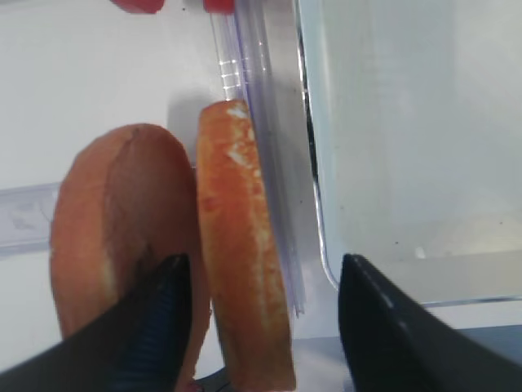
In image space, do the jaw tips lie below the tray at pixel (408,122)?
yes
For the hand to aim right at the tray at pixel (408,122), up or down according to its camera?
up
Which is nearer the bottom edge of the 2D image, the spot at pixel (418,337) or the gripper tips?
the spot at pixel (418,337)
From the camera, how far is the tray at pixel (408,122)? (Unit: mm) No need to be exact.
approximately 177 mm
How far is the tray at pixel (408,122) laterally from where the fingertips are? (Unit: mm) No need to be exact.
right 64 mm
